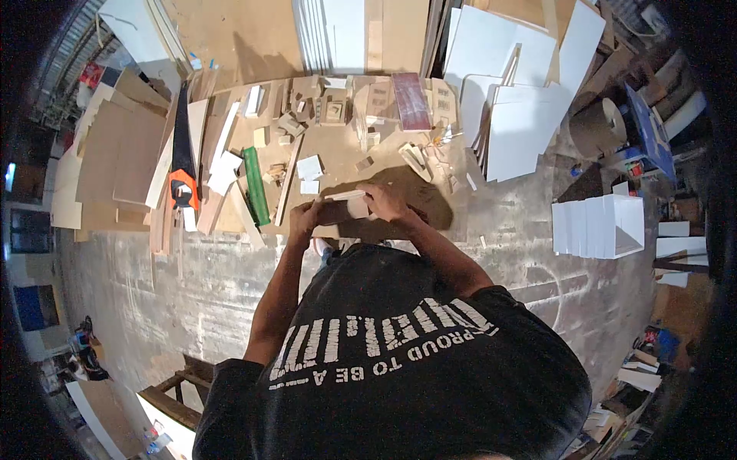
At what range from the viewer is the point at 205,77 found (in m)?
0.65

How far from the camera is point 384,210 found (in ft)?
1.77

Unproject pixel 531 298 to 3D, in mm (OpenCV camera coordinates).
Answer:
(1317, 593, 1462)

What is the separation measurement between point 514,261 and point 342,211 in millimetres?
1418

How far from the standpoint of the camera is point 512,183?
4.838 feet

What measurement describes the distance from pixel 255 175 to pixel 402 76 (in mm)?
558

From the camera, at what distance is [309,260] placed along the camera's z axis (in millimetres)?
1517

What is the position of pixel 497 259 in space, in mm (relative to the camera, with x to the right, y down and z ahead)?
(909, 247, 1434)

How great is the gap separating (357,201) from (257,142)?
0.38 metres

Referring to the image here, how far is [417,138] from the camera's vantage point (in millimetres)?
661

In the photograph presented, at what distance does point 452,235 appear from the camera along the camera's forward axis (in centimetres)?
66.4

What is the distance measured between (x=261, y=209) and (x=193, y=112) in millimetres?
451

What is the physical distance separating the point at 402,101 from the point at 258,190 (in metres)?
0.51

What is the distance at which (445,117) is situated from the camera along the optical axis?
64.9 centimetres

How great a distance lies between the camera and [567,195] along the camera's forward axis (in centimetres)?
141.9

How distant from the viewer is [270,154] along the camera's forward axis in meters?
0.66

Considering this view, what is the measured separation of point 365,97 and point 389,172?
0.26 meters

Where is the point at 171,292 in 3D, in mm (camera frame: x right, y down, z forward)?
(-1724, 617, 1503)
